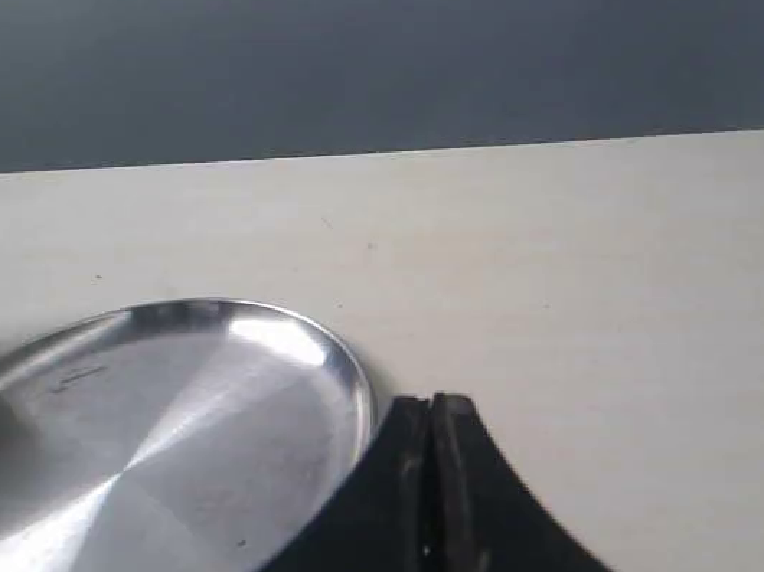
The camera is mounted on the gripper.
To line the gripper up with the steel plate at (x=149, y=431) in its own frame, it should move 14.8 centimeters to the left and 14.6 centimeters down.
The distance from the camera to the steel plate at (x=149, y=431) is 37.9 centimeters.
